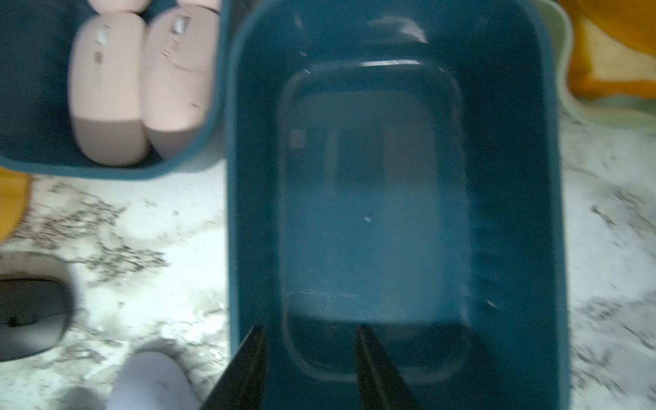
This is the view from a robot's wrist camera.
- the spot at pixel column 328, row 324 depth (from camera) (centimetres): 19
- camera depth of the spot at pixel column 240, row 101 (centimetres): 14
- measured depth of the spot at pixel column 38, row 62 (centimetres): 17
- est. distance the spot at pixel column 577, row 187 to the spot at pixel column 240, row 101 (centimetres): 24
